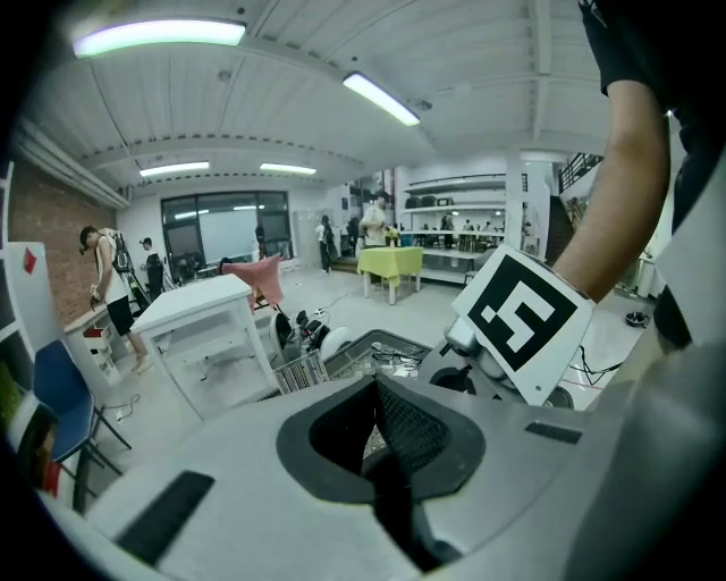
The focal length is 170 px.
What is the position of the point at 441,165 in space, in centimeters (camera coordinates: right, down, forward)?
(323.6, -567.3, 635.1)

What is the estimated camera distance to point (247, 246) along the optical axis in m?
4.009

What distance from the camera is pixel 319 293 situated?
9.618 ft

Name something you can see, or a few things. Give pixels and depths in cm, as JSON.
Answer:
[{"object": "white table", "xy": [210, 313], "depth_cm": 60.4}]

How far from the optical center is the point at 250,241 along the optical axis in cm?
401.9

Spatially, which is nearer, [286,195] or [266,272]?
[266,272]

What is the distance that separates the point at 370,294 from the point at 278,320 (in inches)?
67.43

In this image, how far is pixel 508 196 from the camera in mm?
2173

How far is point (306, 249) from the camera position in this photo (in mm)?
4730

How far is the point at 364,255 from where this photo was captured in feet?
7.933

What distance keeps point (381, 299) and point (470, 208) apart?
79.99 inches

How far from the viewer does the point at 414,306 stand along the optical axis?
229.7 cm

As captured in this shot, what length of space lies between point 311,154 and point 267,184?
5.937ft

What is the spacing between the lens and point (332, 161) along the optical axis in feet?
10.796

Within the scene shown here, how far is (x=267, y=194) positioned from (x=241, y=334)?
4838 millimetres

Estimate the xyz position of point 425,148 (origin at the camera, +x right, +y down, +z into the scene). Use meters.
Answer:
(1.120, -2.857, 2.742)

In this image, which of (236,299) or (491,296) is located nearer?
(491,296)
